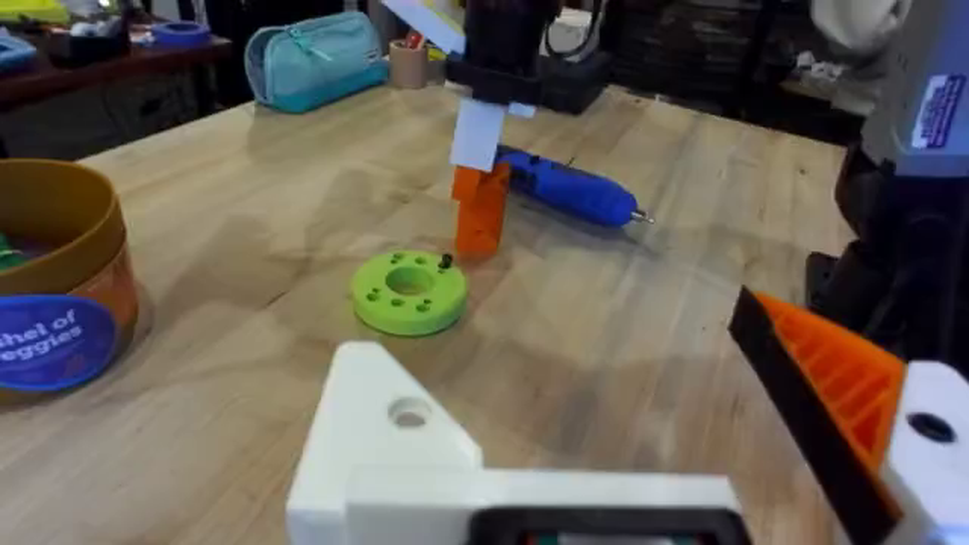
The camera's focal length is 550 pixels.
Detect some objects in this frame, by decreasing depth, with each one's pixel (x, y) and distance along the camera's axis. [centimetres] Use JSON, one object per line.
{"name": "blue tape roll", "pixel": [179, 34], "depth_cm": 129.5}
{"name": "brown cup", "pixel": [409, 68], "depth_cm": 84.0}
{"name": "teal pencil case", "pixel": [306, 65], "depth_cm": 71.2}
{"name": "green round disc", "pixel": [406, 292], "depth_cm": 43.9}
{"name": "brown plastic tub", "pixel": [71, 212], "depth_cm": 38.2}

